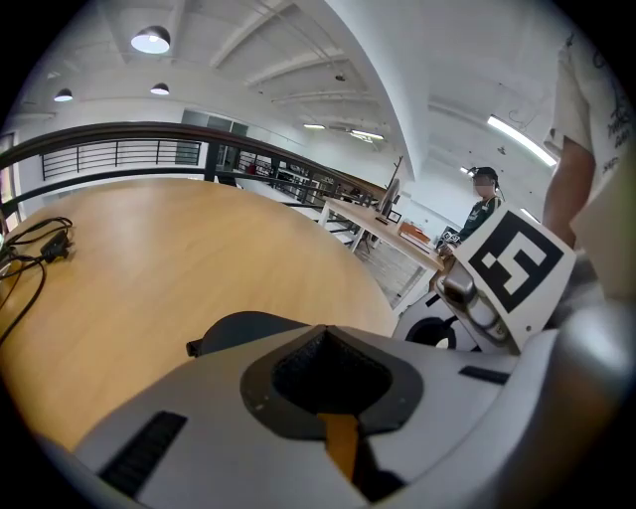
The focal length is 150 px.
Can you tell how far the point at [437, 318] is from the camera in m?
0.12 meters.
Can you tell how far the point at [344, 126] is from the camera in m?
4.38 meters.
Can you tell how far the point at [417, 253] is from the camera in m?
0.84 meters.
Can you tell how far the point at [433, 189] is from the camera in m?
4.09 meters.
